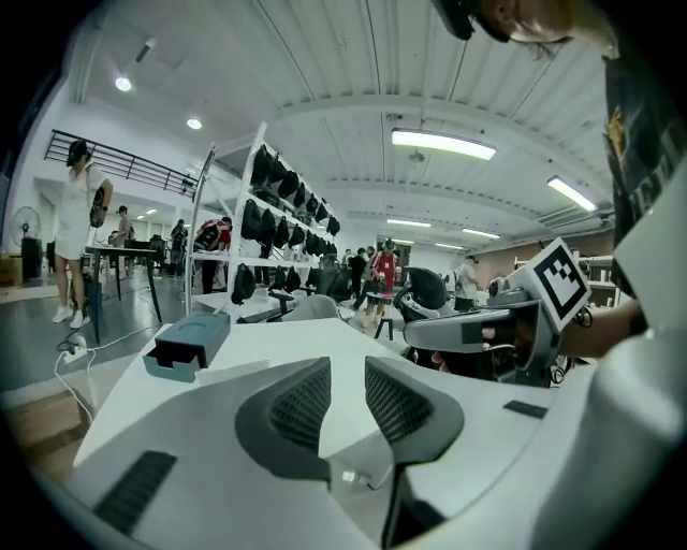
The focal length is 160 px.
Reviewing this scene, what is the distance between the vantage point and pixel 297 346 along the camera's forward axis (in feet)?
1.750

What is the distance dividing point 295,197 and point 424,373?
1.630 metres

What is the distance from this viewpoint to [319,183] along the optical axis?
324.6 centimetres

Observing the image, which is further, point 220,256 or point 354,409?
point 220,256

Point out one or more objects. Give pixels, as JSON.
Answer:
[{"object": "case", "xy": [188, 343]}]

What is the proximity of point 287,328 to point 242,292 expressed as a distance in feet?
1.545

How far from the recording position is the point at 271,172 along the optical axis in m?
0.964

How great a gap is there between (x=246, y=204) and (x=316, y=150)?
211.9 centimetres

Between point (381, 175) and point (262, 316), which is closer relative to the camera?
point (262, 316)

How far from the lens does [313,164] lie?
8.766 ft

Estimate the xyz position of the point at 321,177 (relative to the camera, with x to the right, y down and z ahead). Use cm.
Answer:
(-52.4, -211.7, 310.5)

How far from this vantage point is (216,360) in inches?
13.68

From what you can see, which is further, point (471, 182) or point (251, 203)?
point (471, 182)

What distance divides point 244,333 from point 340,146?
2.743 m

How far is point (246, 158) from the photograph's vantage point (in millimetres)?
1015

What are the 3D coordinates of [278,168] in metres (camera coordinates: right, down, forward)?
(-0.504, -0.816, 1.024)

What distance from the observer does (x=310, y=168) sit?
273.5cm

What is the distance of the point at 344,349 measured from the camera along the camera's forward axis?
0.554 metres
